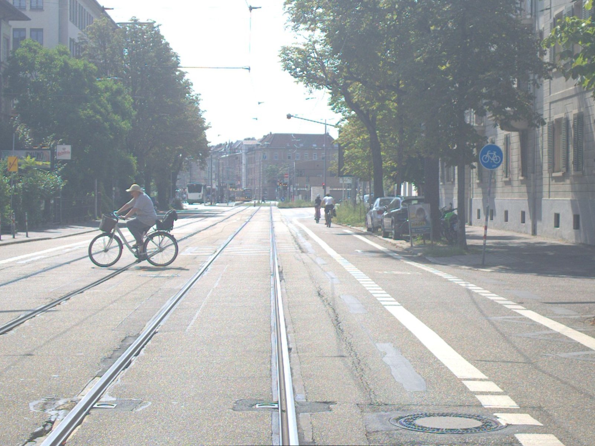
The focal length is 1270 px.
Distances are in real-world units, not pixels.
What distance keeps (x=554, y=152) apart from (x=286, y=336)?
96.9ft

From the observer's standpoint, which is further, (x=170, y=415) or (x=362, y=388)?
(x=362, y=388)

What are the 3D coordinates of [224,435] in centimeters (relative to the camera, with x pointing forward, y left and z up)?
(808, 46, -134)

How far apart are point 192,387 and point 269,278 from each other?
42.5ft

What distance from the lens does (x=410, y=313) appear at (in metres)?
16.3

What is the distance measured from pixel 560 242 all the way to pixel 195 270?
16247mm

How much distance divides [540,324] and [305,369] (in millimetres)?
5274

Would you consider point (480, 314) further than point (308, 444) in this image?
Yes

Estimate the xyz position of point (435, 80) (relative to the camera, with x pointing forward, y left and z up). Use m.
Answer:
(33.49, -3.63, 3.73)

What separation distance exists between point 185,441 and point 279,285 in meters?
13.1

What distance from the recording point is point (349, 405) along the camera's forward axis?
9376 millimetres

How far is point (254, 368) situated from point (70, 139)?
2451 inches

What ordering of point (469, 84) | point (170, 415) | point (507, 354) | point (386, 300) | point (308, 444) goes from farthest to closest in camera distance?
point (469, 84) → point (386, 300) → point (507, 354) → point (170, 415) → point (308, 444)

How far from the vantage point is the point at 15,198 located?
2036 inches

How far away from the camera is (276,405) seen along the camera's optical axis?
365 inches

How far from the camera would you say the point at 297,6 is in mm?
41464

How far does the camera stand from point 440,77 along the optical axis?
32.9m

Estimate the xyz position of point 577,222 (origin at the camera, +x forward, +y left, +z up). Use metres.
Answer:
(38.71, -8.53, 0.02)

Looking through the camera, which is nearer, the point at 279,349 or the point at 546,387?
the point at 546,387

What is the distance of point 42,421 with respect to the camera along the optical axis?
8.60m

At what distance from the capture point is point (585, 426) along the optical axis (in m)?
8.62

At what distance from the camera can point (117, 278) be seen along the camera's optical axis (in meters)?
22.7

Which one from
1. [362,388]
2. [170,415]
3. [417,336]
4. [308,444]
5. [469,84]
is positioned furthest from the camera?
[469,84]
